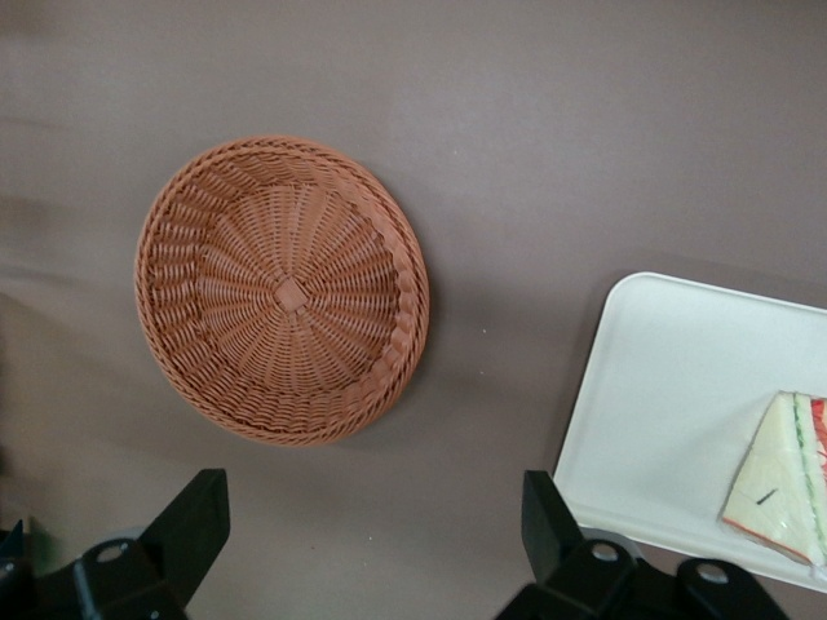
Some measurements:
Distance the end effector must still advance to draw even with the tray at (690, 361), in cm? Return JSON. -> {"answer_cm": 29.9}
Along the approach direction, how far must the gripper still advance to reach the basket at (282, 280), in cm? Return JSON. -> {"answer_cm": 35.1}
From the wrist camera view, is the basket on the gripper's left side? Return JSON. -> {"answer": true}
How much lateral travel brings the tool tip in line with the tray at (690, 361), in cm? Return JSON. Use signs: + is left. -> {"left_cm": -27.0}
